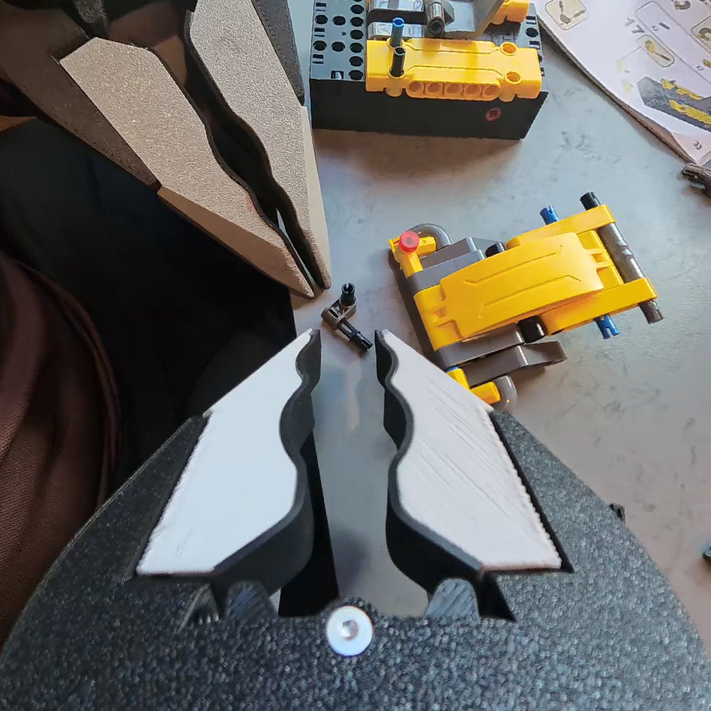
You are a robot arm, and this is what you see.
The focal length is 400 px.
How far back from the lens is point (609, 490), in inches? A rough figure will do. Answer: 6 in
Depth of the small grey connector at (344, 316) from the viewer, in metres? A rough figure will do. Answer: 0.16 m
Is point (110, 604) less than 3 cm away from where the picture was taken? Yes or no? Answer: no
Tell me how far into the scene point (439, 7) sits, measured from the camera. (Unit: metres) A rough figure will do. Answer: 0.17 m
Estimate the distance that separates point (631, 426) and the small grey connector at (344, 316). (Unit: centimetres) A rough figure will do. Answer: 12 cm
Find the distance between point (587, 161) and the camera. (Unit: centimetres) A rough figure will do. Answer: 20 cm
